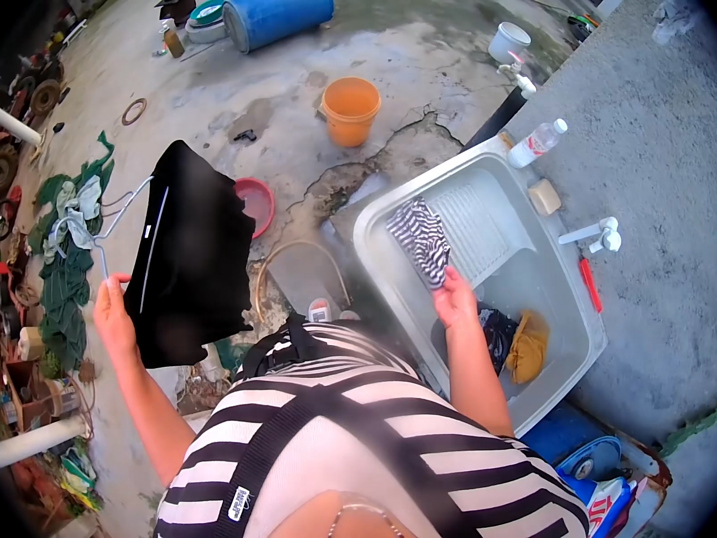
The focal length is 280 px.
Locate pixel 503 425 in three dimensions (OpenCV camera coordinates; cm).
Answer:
(24.3, 26.6, 36.5)

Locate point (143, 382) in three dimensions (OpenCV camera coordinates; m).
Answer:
(-0.302, 0.159, 0.274)

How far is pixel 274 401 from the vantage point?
0.212m

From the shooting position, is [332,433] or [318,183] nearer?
[332,433]

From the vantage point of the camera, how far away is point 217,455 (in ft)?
0.538

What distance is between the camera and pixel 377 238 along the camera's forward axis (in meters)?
0.647

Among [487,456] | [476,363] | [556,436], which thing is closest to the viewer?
[487,456]

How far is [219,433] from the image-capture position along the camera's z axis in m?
0.181

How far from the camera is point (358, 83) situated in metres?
1.280

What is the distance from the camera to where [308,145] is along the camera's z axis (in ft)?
5.503

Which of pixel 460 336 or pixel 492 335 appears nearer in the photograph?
pixel 460 336

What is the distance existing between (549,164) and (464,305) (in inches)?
20.33

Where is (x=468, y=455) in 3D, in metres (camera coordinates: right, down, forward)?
(0.090, 0.156, 0.178)

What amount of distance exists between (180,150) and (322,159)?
1.426 metres

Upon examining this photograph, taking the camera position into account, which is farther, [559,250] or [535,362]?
[535,362]

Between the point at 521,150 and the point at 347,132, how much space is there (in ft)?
3.898

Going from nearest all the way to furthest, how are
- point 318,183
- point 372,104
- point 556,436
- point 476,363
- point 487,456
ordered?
1. point 487,456
2. point 476,363
3. point 556,436
4. point 372,104
5. point 318,183

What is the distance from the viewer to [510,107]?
0.618 metres

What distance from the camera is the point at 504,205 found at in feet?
2.419

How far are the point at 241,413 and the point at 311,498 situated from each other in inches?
3.64

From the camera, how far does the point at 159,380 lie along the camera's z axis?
134.5cm

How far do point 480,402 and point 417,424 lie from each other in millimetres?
259

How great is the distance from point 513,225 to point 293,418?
0.799m
